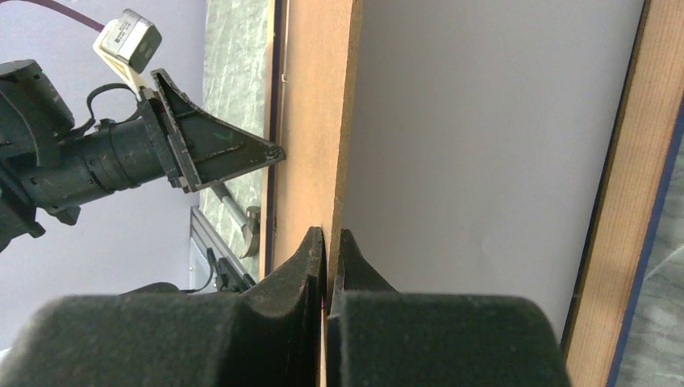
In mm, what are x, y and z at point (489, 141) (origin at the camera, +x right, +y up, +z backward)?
(79, 28, -197)

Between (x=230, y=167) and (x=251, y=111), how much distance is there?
0.560 ft

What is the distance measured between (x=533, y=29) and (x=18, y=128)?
355mm

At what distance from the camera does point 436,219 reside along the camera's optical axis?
22.0 cm

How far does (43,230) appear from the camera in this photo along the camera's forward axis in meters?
0.295

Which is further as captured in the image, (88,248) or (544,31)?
(88,248)

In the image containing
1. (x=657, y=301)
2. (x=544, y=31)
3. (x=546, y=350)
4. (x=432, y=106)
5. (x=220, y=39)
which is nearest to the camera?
(x=546, y=350)

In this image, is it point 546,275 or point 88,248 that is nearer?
point 546,275

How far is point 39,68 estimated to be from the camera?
268 millimetres

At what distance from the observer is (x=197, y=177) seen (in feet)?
0.955

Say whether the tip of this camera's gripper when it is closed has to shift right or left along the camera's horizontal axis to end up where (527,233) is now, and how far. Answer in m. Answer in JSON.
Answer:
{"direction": "right", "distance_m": 0.100}

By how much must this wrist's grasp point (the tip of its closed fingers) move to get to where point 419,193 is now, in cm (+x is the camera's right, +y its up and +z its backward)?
(5.1, 1.7, -7.4)

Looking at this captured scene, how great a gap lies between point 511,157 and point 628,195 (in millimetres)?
56

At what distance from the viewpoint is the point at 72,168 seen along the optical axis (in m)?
0.291

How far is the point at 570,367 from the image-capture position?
0.163 metres

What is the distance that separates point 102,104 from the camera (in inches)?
22.33

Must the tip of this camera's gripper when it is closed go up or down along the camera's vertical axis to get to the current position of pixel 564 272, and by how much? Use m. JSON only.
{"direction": "down", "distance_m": 0.021}

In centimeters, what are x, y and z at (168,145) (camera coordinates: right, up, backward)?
(-15.4, 4.0, -29.9)

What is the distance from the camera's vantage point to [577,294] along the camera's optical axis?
6.36 inches

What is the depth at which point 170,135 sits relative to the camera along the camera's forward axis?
28.0 centimetres

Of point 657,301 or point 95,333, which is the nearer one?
point 95,333

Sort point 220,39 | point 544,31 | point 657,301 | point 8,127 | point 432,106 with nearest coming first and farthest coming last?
point 657,301 → point 544,31 → point 432,106 → point 8,127 → point 220,39

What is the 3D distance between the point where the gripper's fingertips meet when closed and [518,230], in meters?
0.105

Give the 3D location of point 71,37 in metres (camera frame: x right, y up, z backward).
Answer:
(-0.416, 0.232, -0.519)

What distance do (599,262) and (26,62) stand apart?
15.75 inches

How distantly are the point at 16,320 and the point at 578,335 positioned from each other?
2.714 feet

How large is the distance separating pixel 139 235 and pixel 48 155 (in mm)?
447
